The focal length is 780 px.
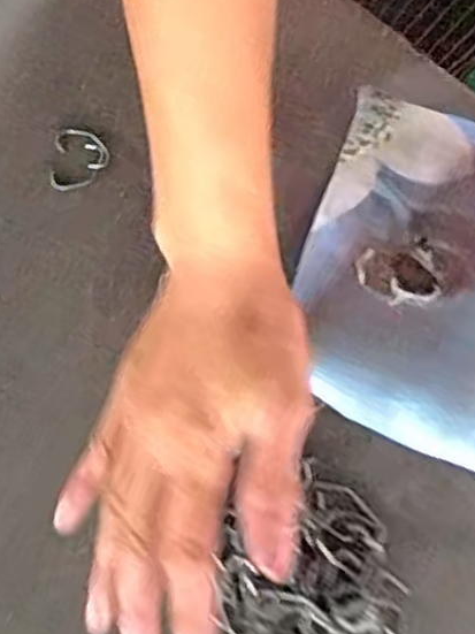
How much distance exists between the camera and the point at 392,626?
0.377 metres

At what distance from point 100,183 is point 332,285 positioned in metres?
0.129

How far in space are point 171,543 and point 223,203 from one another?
126mm

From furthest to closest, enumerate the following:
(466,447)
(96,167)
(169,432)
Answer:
(96,167)
(466,447)
(169,432)

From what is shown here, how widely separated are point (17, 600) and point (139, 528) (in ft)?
0.286

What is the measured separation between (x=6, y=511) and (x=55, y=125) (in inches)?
7.48

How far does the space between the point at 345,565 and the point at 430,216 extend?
0.522ft

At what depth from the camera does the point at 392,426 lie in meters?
0.363

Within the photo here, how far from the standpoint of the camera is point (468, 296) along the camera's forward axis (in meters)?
0.364

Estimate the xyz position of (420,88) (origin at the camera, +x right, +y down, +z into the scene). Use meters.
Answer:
(0.105, -0.132, 0.447)

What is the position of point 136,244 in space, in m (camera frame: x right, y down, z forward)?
(-0.051, -0.037, 0.397)

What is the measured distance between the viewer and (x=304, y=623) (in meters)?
0.367

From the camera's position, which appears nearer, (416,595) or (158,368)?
(158,368)

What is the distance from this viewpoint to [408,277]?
37.2 cm

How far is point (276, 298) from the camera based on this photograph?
1.014ft

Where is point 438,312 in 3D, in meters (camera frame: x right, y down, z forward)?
(0.087, -0.005, 0.363)

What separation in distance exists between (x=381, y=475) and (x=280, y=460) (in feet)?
0.331

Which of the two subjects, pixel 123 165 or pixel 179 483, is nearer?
pixel 179 483

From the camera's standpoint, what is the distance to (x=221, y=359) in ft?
0.995

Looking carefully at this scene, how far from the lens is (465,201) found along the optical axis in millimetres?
386

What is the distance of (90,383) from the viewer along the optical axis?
38.6cm

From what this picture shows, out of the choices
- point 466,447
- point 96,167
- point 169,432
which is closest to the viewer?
point 169,432

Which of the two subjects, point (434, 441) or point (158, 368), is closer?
point (158, 368)
